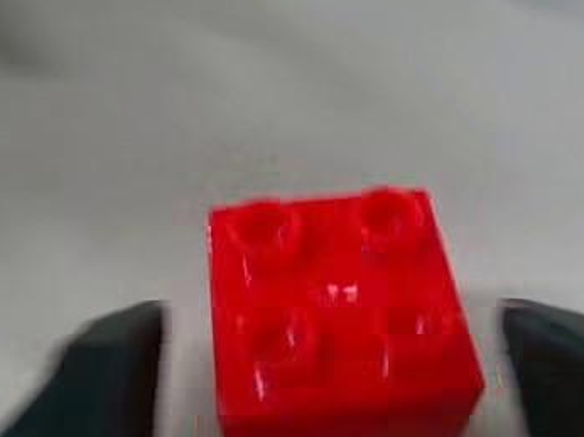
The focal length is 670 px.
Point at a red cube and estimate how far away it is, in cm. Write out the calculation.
Location: (350, 378)
Endpoints: (214, 359), (468, 334)
Apparent size = sqrt((468 - 214)^2 + (359 - 334)^2) = 255 px
Real size: about 3.1 cm
Distance = focal length * real size / apparent size = 670 * 3.1 / 255 = 8.1 cm
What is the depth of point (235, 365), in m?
0.079
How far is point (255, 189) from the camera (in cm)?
13.7
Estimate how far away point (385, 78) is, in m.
0.155
